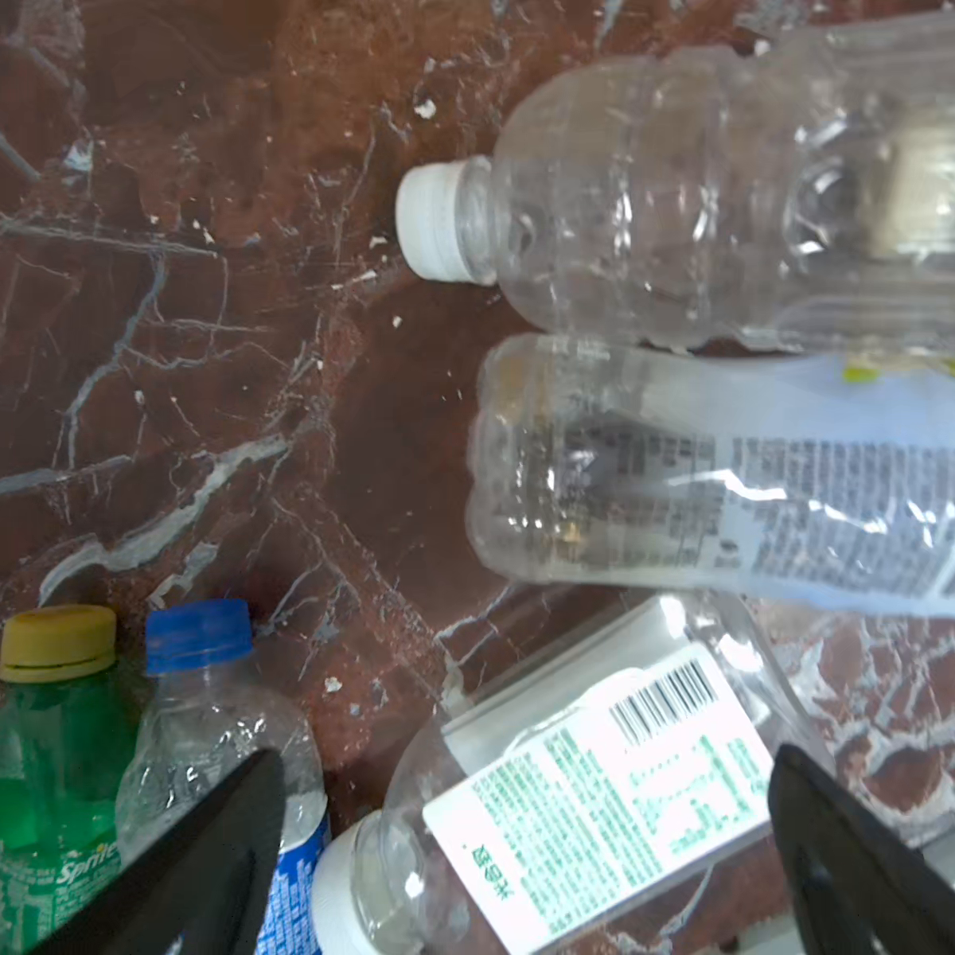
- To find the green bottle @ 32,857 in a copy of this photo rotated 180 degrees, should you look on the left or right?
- Right
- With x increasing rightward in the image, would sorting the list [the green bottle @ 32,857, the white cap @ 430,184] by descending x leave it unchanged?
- No
